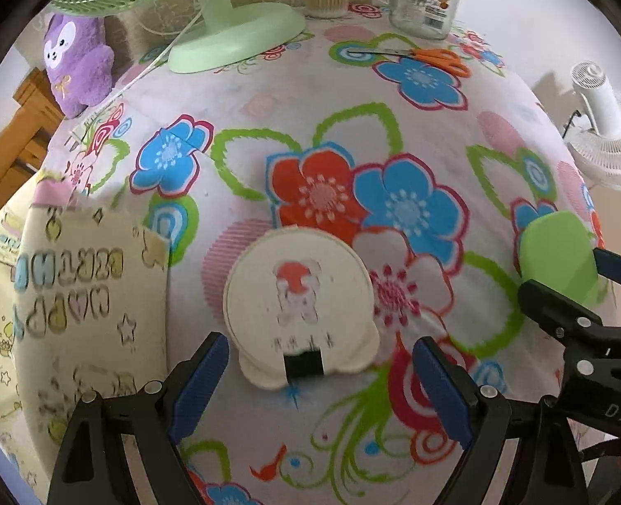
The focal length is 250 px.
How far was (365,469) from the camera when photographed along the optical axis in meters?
0.098

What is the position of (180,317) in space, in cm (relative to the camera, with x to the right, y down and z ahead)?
(-7.5, 3.6, 12.9)

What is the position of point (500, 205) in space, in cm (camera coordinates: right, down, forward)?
(12.7, -3.4, 13.3)

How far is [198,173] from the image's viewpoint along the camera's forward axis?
0.508 ft

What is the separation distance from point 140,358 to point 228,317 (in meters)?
0.052

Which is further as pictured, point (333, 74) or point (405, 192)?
point (333, 74)

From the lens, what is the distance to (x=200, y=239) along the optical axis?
0.463ft

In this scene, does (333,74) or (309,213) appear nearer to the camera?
(309,213)

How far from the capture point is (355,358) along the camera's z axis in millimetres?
110

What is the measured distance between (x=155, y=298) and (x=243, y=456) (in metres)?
0.101

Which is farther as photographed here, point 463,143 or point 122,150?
point 122,150

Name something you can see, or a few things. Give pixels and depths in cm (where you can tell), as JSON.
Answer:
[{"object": "purple plush toy", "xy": [77, 64]}, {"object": "glass jar", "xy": [423, 11]}, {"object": "pale yellow printed box", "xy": [69, 307]}, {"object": "round cream gadget", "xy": [299, 304], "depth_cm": 11.8}, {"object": "green desk fan", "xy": [234, 40]}]

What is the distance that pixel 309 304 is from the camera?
4.63 inches

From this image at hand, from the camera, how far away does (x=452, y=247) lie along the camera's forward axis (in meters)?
0.128

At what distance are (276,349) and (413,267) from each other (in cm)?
8.2

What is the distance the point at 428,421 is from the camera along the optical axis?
0.103 metres

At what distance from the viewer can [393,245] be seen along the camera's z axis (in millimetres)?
131

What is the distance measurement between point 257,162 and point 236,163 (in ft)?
0.049
